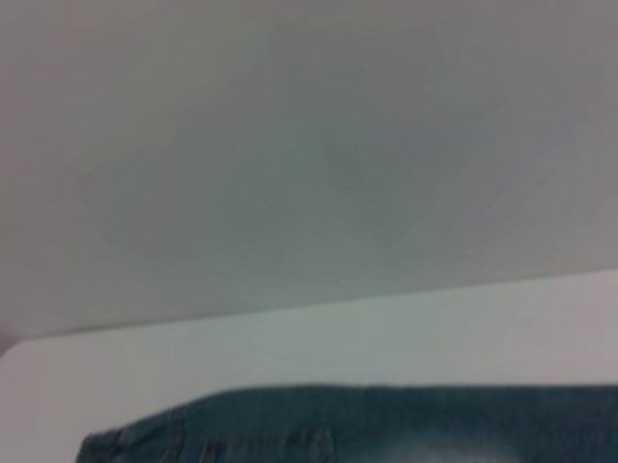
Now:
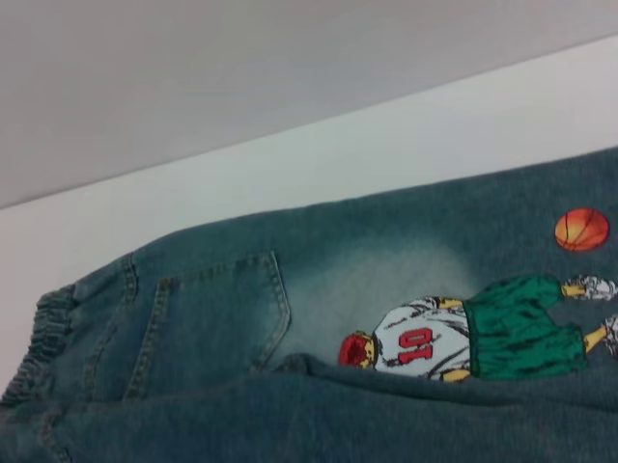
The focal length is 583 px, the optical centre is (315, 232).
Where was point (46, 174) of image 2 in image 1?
[112, 310]
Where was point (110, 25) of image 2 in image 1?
[209, 192]
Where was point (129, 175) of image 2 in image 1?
[190, 321]
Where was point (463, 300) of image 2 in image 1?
out of view
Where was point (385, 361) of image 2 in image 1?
out of view
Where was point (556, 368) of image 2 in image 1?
out of view
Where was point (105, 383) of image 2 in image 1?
out of view
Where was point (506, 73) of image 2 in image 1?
[578, 284]
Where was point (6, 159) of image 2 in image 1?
[79, 291]
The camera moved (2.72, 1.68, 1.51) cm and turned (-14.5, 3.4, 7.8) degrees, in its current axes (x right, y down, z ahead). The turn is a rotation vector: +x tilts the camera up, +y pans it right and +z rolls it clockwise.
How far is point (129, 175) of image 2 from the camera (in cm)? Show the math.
In image 1: (190, 321)
Lens distortion: small
With the camera's turn undone = (190, 321) rotated by (14.5, -3.4, -7.8) degrees = (158, 192)
Parallax in x = 158 − 129 = 29 px
Pixels from centre = 158 − 315 = -157 px
Depth = (focal length × move right − pixels from centre × move ahead) / parallax = (583 × 2.72 − (-157) × 1.51) / 29 = (1585.76 − (-237.07)) / 29 = 1822.83 / 29 = 62.9 cm
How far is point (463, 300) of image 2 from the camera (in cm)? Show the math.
In image 1: out of view, so can't triangulate
Depth ≈ 33.1 cm
